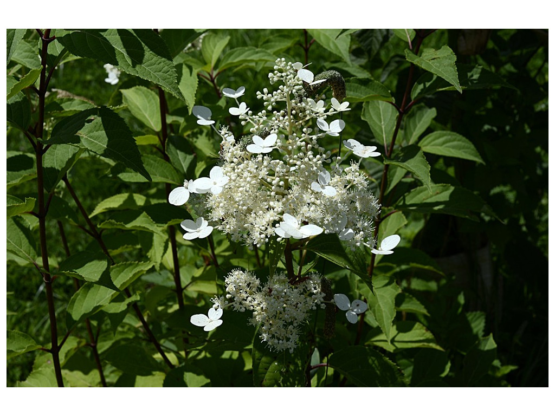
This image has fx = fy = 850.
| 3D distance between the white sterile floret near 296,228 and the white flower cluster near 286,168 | 45 millimeters |
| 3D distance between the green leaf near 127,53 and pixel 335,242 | 188 millimeters |
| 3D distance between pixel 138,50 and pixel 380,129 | 231 millimeters |
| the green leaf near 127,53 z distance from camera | 569 millimeters |
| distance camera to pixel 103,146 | 571 millimeters |
